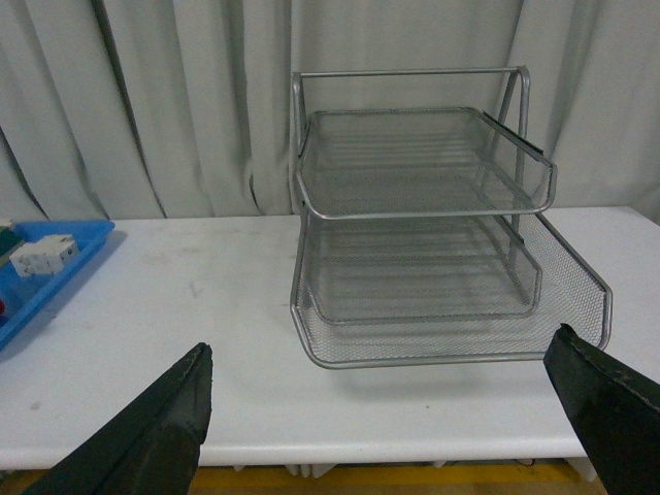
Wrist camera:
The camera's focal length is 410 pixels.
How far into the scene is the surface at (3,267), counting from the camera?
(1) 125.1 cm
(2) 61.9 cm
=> 2
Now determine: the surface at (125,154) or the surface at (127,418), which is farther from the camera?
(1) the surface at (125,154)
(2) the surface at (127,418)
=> 1
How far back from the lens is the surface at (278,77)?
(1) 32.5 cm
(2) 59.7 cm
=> 2
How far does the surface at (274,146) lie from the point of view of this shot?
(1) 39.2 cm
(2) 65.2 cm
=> 2
